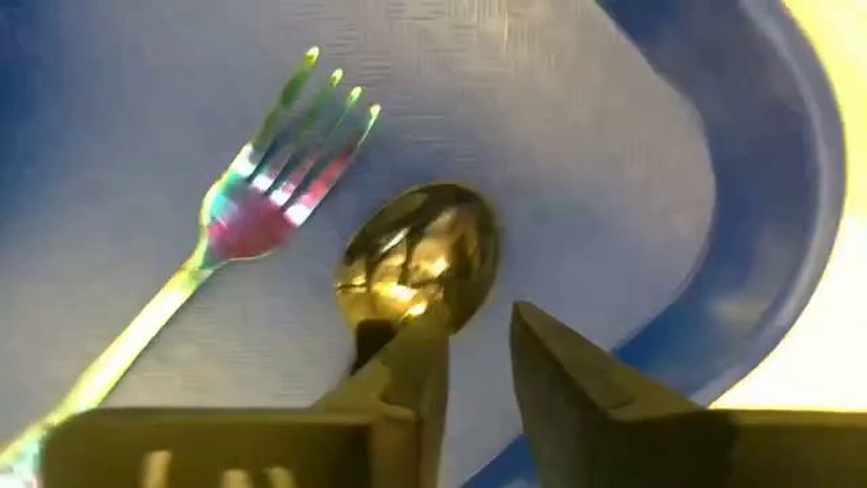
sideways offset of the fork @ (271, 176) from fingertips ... left by 6.0 centimetres
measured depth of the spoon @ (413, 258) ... 12.4 centimetres
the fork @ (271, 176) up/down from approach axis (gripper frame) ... up by 2.9 centimetres
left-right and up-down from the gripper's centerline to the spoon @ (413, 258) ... left by 1.7 centimetres / up by 0.9 centimetres
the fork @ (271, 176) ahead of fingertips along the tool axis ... 3.5 centimetres
